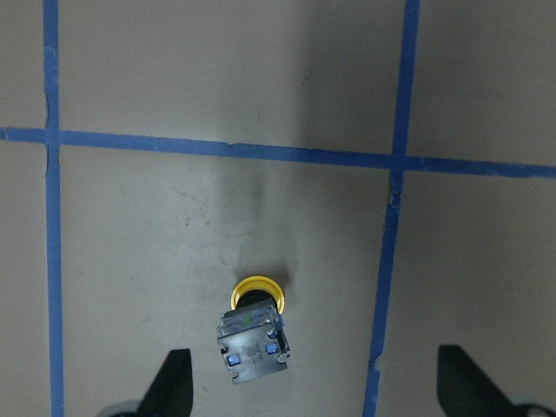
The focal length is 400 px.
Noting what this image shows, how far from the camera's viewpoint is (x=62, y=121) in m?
0.278

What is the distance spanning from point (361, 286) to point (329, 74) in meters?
0.155

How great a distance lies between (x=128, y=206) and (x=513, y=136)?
10.99 inches

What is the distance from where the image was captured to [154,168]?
0.285 meters

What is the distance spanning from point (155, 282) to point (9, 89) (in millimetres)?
166

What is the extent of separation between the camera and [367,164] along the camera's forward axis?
287 mm

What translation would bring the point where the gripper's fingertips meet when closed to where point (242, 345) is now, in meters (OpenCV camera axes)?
(-0.034, 0.019, 0.068)

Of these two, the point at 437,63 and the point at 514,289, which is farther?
the point at 514,289

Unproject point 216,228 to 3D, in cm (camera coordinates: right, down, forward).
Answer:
(-4.6, 1.3, 29.3)

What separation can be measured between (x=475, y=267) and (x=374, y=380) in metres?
0.117

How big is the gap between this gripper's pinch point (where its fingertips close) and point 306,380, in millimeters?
173

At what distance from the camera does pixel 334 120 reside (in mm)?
281

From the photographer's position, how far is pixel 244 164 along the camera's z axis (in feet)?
0.936

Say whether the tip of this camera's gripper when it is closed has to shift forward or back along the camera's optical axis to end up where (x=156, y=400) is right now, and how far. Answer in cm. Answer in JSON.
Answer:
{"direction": "back", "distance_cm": 4.9}

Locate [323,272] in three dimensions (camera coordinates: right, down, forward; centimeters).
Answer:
(3.2, 4.6, 30.0)

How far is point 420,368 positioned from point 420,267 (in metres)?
0.083

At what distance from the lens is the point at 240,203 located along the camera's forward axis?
290mm

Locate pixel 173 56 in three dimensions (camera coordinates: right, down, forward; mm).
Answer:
(-72, -104, 272)

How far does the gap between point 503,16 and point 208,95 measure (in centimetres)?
20.7

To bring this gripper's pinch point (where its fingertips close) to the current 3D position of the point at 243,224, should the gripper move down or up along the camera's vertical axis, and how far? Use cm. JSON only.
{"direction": "up", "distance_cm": 4.7}

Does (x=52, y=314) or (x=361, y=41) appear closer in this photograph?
(x=361, y=41)

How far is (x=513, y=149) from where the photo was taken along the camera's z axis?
28.7cm

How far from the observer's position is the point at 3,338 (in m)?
0.304

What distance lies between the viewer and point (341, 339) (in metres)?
0.310

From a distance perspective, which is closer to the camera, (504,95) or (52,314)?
(504,95)
